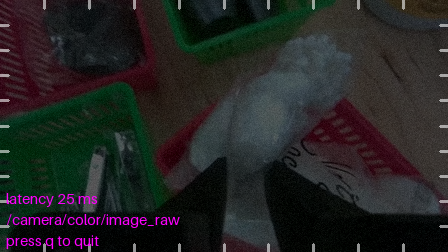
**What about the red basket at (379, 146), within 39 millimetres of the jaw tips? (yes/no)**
no

